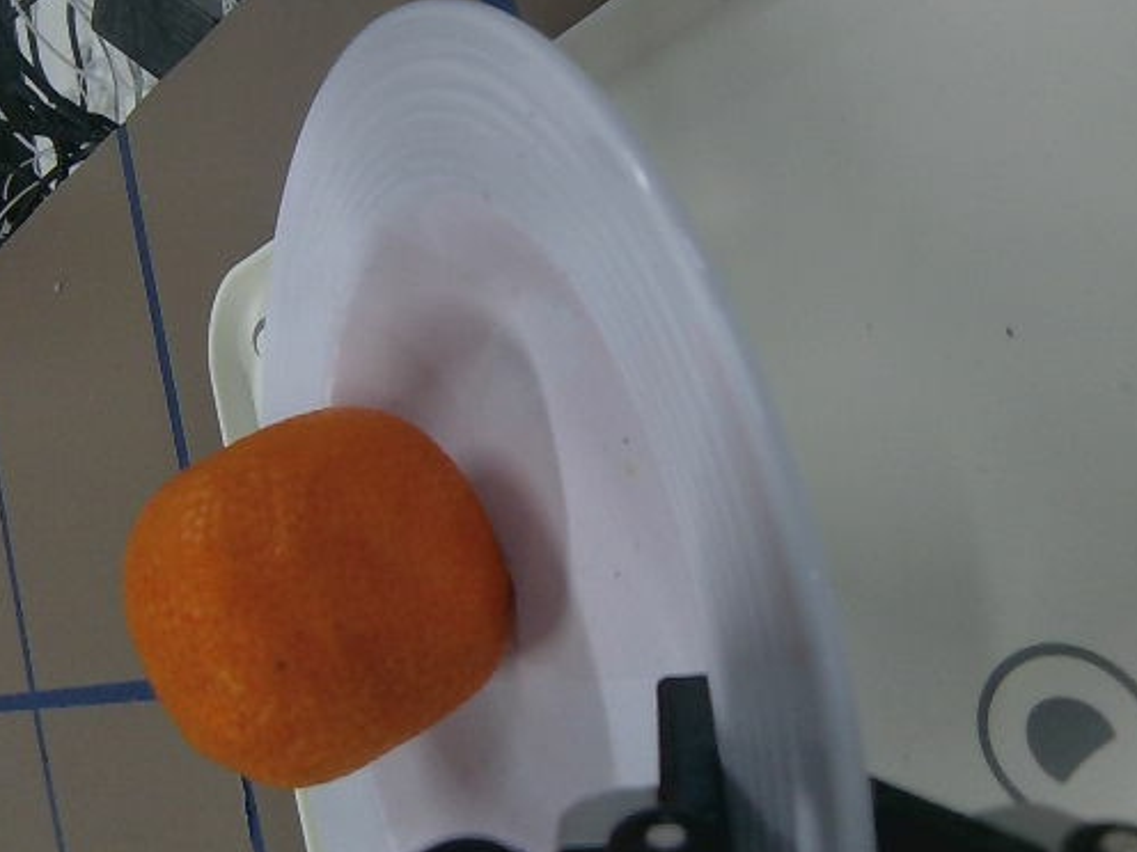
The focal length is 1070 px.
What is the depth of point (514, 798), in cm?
24.3
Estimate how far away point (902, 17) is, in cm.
20.4
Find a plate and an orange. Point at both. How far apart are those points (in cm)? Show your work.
Plate: pixel (493, 280), depth ≈ 20.6 cm
Orange: pixel (322, 589), depth ≈ 21.3 cm
Difference in the image plane ≈ 7.1 cm
Depth difference = 21.3 - 20.6 = 0.7 cm
Total distance = √(difference in the image plane² + depth difference²) = √(7.1² + 0.7²) = 7.1 cm
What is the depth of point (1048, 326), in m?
0.190
